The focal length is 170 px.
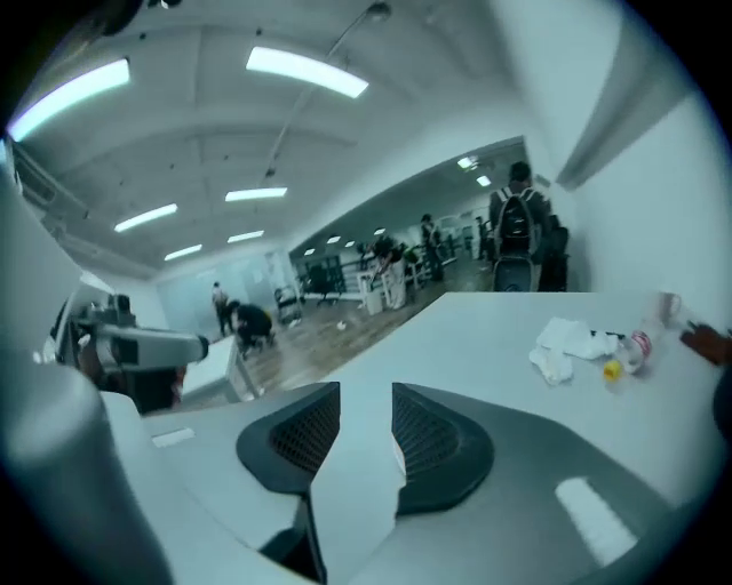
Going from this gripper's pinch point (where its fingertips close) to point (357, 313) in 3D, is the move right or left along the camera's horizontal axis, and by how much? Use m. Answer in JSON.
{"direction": "left", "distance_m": 0.170}

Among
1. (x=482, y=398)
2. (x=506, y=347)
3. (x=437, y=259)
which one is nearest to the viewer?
(x=482, y=398)

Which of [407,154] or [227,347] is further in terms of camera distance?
[407,154]

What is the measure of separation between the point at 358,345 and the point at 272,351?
1426mm

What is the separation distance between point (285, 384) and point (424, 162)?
10.762ft

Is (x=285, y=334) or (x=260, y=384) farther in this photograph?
(x=285, y=334)

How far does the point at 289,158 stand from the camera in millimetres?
2614

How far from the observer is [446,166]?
6.632ft

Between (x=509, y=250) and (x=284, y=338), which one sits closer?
(x=509, y=250)

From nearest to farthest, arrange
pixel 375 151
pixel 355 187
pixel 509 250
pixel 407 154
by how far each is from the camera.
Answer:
1. pixel 509 250
2. pixel 407 154
3. pixel 375 151
4. pixel 355 187

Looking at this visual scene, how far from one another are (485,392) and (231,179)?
420.4cm

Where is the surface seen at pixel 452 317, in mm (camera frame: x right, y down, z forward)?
(288, 75, 549)

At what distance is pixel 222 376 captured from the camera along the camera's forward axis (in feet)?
1.52

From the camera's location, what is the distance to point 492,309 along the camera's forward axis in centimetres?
51.3

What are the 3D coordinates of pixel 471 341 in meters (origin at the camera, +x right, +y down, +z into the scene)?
(0.264, 0.117, 0.391)

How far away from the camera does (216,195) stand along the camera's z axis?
101.23 inches

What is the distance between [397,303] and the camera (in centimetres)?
288.6

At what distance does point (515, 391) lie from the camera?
8.40 inches

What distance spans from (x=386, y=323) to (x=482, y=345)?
2.05 m

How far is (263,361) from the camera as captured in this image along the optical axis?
2.12 metres

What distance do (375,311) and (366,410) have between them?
2.62 meters

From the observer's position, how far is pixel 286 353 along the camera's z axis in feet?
7.33

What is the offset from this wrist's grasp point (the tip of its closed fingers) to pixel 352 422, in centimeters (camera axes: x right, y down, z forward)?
(-1.8, 17.0, 15.7)

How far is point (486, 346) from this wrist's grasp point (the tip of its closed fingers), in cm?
38.3

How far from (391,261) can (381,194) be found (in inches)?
49.97

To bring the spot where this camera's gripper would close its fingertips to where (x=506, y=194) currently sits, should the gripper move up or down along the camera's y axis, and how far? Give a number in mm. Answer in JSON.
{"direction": "up", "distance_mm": 807}

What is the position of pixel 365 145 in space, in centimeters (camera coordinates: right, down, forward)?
(-3.0, -267.3, 254.4)
